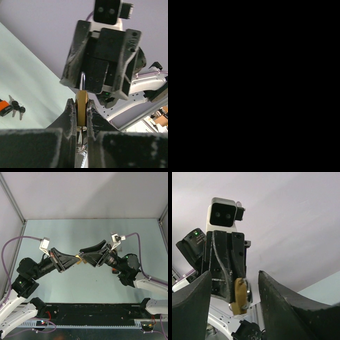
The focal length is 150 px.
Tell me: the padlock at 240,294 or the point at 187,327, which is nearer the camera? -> the point at 187,327
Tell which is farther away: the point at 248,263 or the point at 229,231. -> the point at 248,263
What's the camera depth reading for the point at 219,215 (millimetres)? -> 244 mm
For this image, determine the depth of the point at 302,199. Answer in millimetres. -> 670 mm
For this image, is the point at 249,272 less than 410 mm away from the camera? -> no
